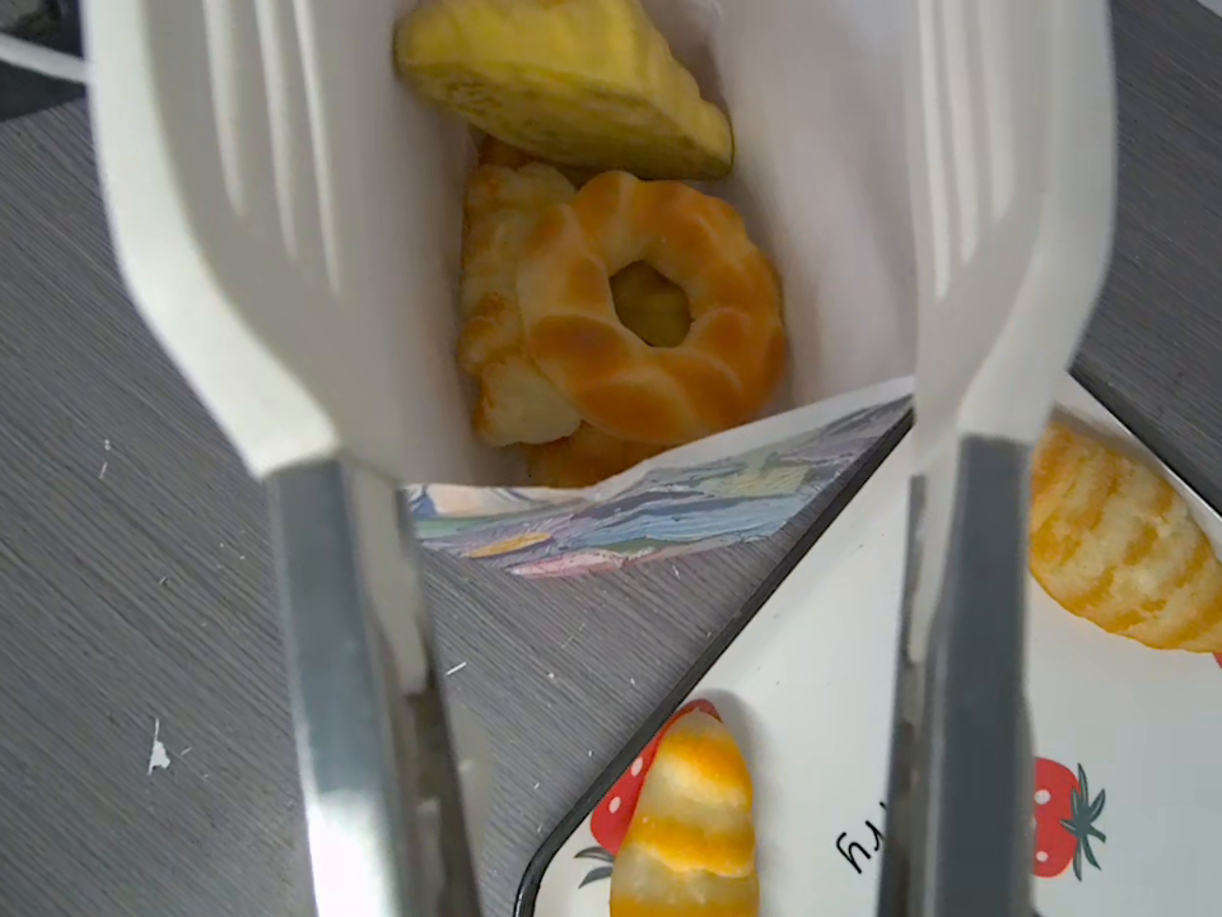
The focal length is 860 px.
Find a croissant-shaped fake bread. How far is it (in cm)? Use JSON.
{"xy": [1127, 564], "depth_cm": 36.3}
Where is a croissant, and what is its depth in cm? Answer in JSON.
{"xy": [686, 867], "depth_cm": 33.5}
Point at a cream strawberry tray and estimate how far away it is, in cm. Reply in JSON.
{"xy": [1221, 772], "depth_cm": 39.0}
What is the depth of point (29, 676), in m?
0.37
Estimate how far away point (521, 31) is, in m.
0.28
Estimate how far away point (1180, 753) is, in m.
0.39
